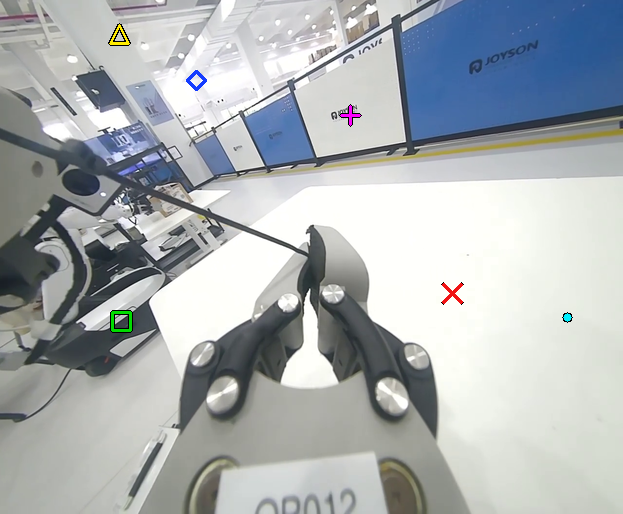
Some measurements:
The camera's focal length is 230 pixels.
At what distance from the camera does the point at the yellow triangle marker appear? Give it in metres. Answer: 3.92 m.
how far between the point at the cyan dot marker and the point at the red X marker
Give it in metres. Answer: 0.09 m.
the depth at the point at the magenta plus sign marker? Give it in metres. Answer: 2.52 m.
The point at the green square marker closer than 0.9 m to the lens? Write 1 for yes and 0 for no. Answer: 0
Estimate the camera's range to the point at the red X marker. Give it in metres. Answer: 0.27 m.
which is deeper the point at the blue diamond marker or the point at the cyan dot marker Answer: The point at the blue diamond marker.
